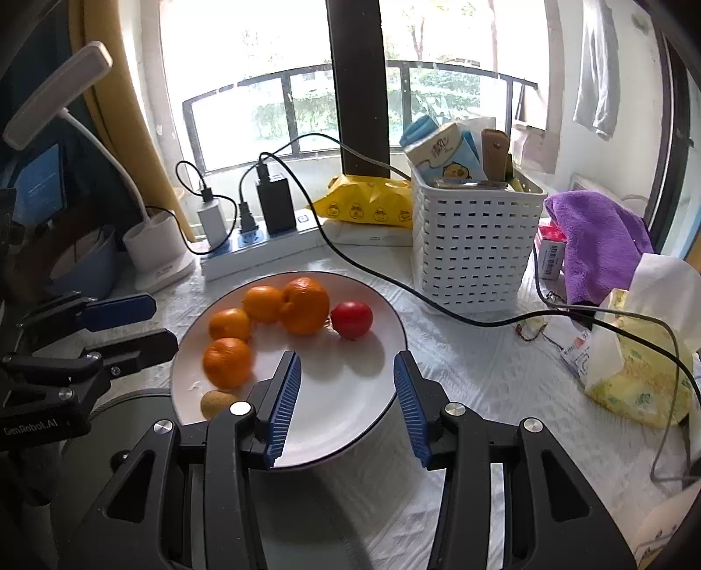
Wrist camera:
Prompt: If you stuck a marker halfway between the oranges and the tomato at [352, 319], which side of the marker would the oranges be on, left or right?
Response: left

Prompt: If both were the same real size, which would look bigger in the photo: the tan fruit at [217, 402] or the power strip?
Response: the tan fruit

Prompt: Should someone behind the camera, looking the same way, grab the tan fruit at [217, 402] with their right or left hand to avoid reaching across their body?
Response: left

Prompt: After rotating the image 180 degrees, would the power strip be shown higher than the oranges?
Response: no

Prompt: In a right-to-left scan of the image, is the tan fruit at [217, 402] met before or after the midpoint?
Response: after

